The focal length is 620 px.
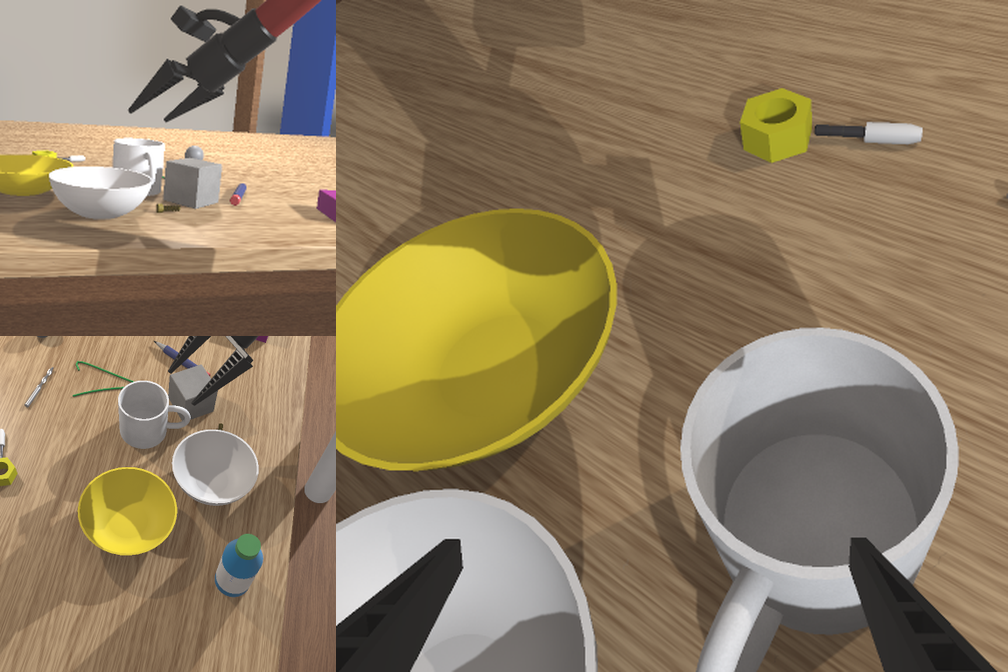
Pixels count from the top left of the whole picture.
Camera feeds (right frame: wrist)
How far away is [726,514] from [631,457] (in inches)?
2.01

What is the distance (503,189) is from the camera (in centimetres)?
40.1

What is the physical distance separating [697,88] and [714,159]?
3.11 inches

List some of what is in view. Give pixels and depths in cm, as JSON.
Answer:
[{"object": "mug", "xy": [813, 480], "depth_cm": 24.3}, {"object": "bowl", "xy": [462, 341], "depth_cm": 32.6}, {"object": "nut", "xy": [776, 136], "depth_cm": 35.0}, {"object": "plug", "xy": [875, 132], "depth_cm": 34.7}]

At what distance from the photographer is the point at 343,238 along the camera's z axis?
40.4 cm

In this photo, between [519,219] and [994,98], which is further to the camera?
[994,98]

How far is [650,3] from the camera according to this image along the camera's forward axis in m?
0.51

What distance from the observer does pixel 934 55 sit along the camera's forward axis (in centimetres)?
39.3

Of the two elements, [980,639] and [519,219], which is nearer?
[980,639]

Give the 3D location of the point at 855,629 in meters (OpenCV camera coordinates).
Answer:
(0.064, 0.102, 0.212)

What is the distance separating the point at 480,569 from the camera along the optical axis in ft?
0.79

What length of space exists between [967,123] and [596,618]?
0.33 metres

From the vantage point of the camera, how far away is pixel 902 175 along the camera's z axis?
336 millimetres

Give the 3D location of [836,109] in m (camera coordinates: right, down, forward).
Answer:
(0.103, -0.142, 0.381)

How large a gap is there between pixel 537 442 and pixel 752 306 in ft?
0.40

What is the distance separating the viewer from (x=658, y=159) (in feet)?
1.27

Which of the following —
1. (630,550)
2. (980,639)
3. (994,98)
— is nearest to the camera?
(980,639)

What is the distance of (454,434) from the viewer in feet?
0.95
